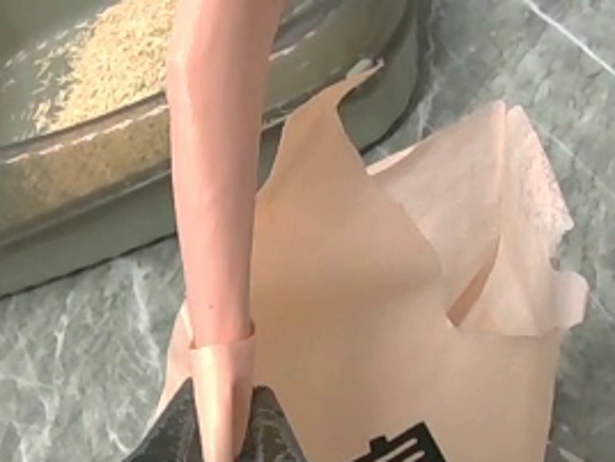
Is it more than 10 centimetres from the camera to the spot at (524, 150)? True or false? True.
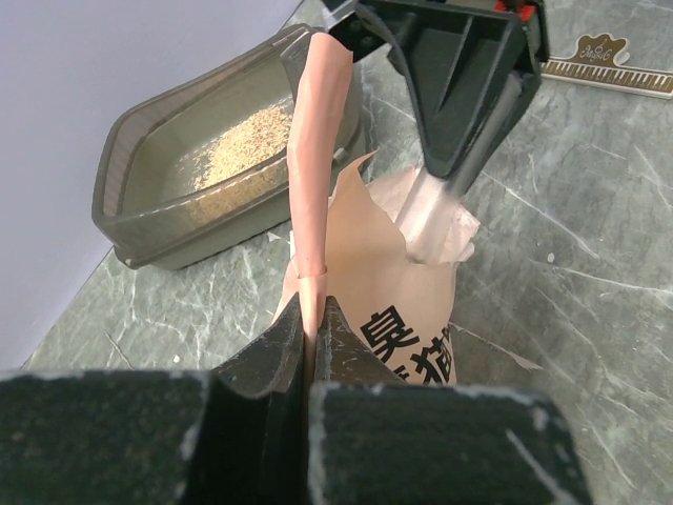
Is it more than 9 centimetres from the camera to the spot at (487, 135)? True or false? True.
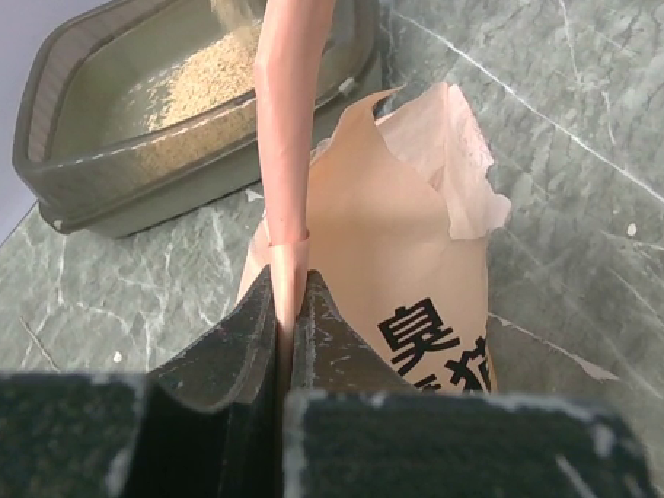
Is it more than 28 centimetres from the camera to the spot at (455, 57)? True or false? True.
